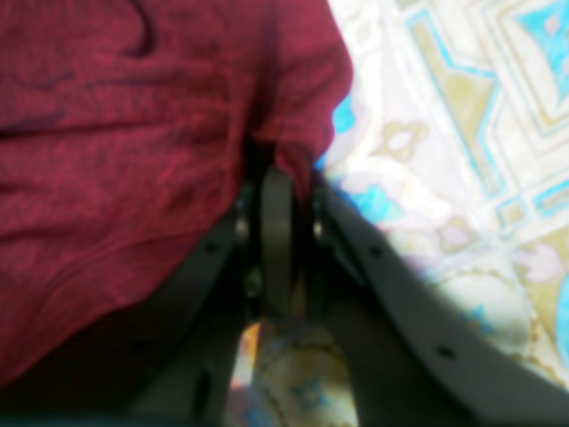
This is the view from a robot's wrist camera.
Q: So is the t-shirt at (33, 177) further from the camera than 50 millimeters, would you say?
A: yes
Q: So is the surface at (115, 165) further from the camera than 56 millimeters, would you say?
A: yes
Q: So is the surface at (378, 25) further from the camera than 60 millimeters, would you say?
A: yes
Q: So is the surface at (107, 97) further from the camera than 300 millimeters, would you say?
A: no
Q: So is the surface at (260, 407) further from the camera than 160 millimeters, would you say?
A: no
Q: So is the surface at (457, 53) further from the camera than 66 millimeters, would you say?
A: yes
